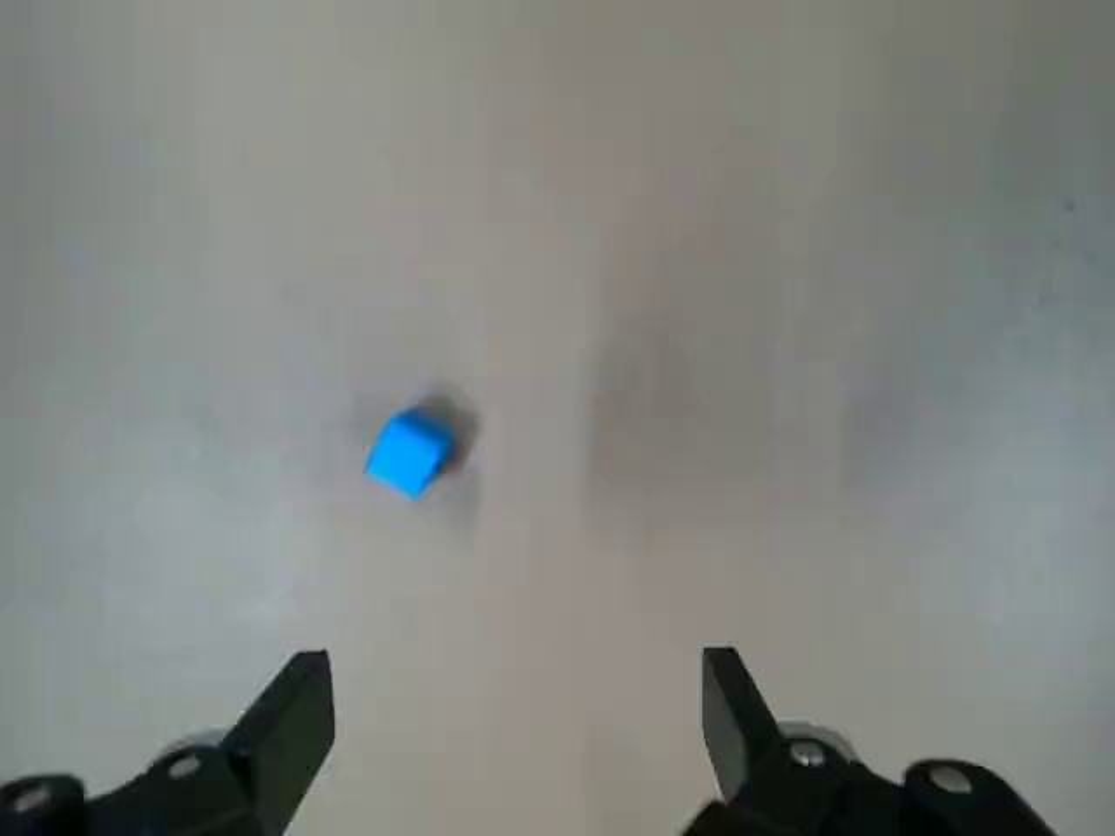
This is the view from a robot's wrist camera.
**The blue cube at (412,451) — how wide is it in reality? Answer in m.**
0.022 metres

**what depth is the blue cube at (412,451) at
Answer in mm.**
217 millimetres

